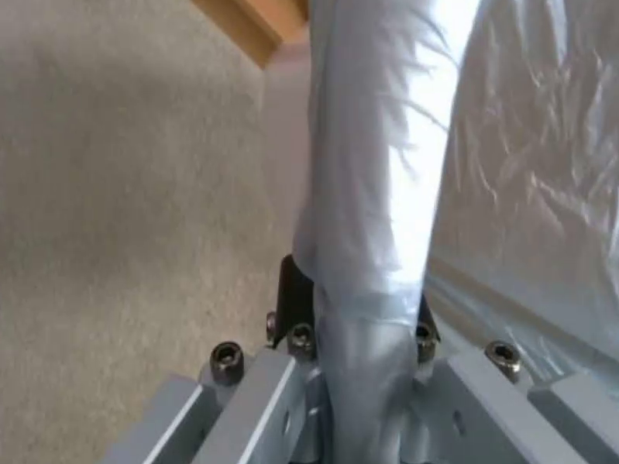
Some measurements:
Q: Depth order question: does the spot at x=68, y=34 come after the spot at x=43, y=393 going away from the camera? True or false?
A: true
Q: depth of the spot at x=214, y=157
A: Approximately 48.1 cm.
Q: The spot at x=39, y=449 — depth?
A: 30.6 cm.
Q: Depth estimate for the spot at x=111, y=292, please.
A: About 36.9 cm from the camera.
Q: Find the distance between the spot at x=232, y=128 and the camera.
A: Roughly 51.0 cm.
